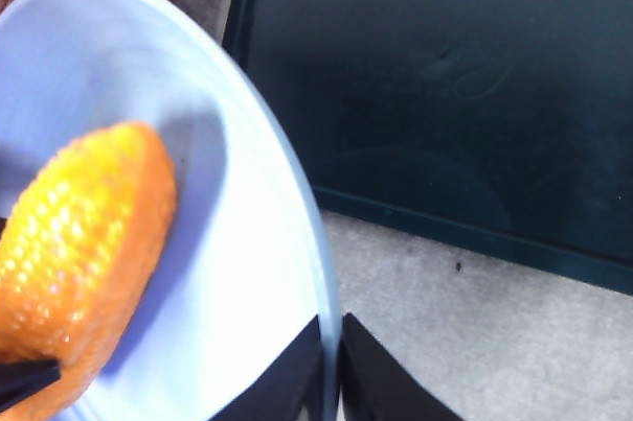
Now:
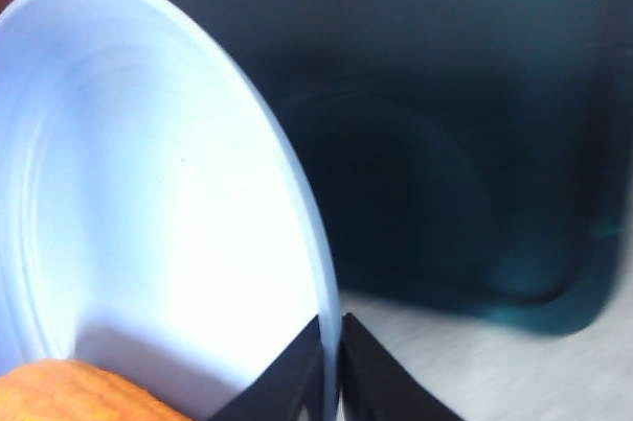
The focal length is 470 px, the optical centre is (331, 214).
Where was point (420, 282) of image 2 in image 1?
[569, 250]
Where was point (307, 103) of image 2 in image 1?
[466, 66]
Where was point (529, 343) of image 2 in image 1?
out of view
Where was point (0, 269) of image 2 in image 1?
hidden
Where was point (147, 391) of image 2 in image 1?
hidden
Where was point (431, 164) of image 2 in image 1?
[598, 137]
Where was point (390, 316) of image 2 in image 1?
[528, 280]
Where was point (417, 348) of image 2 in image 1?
[553, 314]
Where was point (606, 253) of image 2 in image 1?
out of view
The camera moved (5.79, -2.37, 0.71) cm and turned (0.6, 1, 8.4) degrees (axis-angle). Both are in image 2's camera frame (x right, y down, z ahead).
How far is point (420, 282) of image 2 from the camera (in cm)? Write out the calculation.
Same point in image 1: (569, 250)
Lens distortion: small
Corrected for the turn = (569, 250) rotated by (-0.6, -1, -8.4) degrees = (562, 220)
Shift in x = 562 − 420 = 142 px
Pixels from centre = 562 − 331 = 231 px
Depth = (focal length × move right − pixels from centre × move ahead) / shift = (470 × 5.79 − 231 × 0.71) / 142 = (2721.3 − 164.01) / 142 = 2557.29 / 142 = 18.0 cm
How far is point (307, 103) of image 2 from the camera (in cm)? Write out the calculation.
Same point in image 1: (466, 66)
Lens distortion: small
Corrected for the turn = (466, 66) rotated by (-0.6, -1, -8.4) degrees = (434, 55)
Shift in x = 434 − 307 = 127 px
Pixels from centre = 434 − 331 = 103 px
Depth = (focal length × move right − pixels from centre × move ahead) / shift = (470 × 5.79 − 103 × 0.71) / 127 = (2721.3 − 73.13) / 127 = 2648.17 / 127 = 20.9 cm
